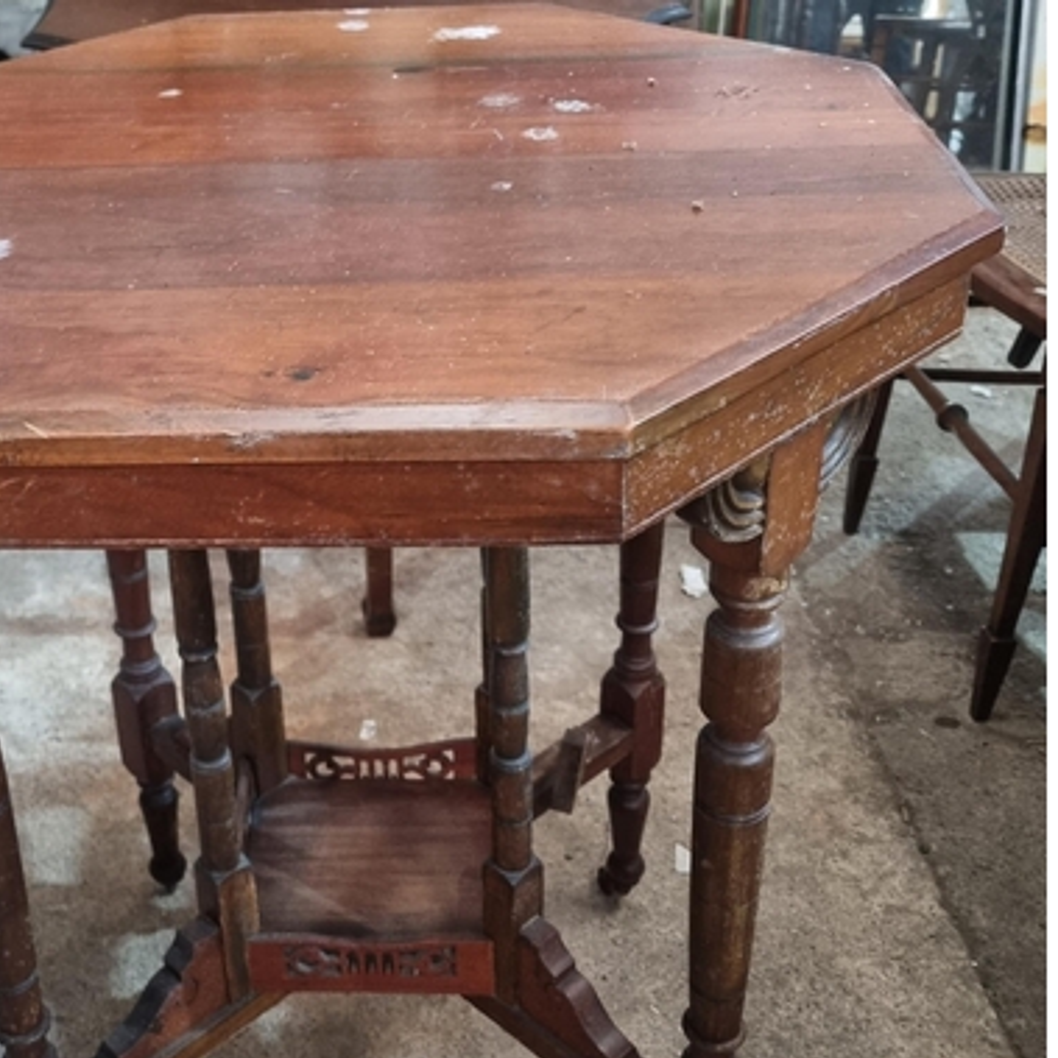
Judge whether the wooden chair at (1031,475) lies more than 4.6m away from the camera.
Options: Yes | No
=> No
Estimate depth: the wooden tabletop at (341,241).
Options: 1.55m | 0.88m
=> 1.55m
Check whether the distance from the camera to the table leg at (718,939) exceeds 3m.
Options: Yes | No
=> No
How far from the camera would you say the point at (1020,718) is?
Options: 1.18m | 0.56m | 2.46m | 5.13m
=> 2.46m
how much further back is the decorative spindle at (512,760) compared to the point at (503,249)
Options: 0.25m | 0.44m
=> 0.25m
